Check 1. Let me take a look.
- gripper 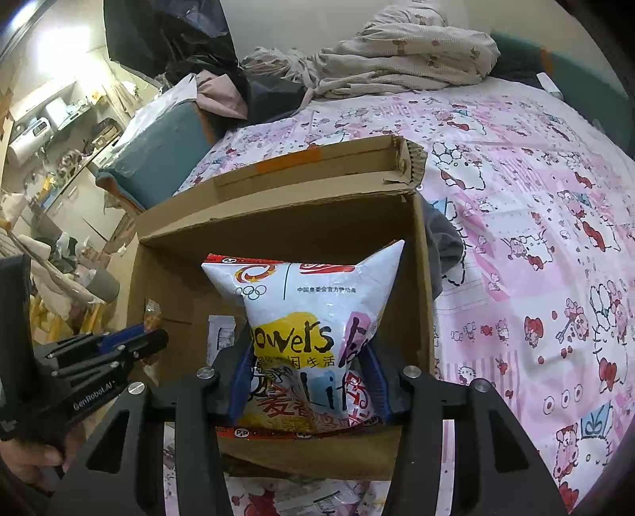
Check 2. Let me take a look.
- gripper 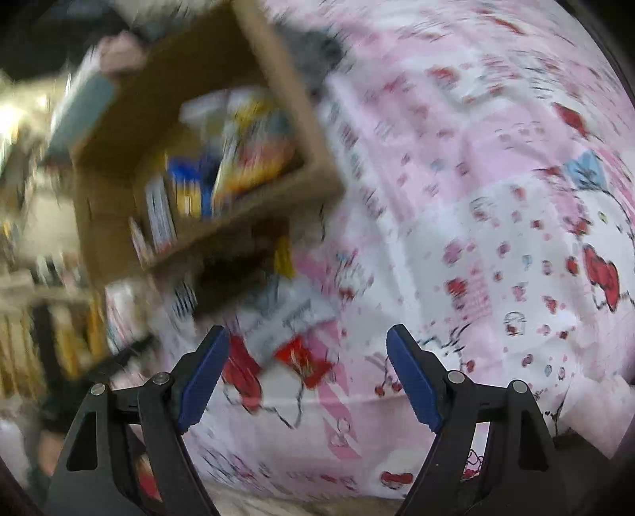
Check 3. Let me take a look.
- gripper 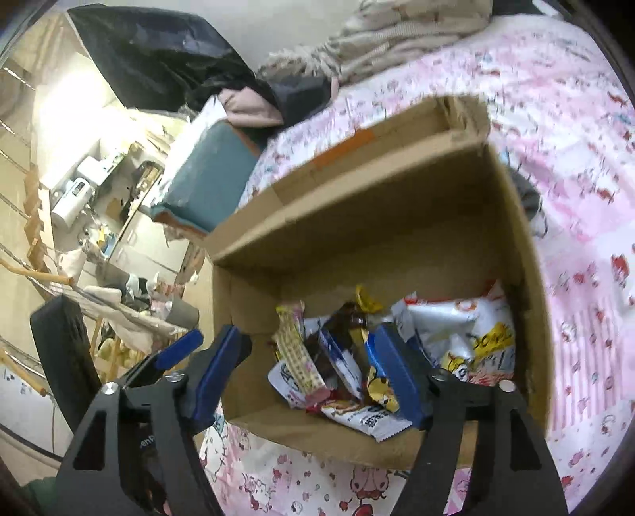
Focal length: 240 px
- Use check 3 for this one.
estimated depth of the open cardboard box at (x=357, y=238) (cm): 22.9
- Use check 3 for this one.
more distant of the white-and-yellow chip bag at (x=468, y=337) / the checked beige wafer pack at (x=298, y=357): checked beige wafer pack
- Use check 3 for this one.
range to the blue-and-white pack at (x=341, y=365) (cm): 20.7
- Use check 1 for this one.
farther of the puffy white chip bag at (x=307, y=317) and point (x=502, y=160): point (x=502, y=160)
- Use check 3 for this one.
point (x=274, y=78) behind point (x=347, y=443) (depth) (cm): 62.4
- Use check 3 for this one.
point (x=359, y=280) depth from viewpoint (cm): 25.2
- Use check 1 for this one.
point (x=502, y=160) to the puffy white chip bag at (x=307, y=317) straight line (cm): 44.1
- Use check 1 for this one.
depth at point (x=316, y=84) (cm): 78.7
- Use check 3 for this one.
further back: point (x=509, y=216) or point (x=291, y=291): point (x=291, y=291)
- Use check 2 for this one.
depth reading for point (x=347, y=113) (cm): 19.8
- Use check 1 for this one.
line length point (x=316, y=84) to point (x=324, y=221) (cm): 91.8
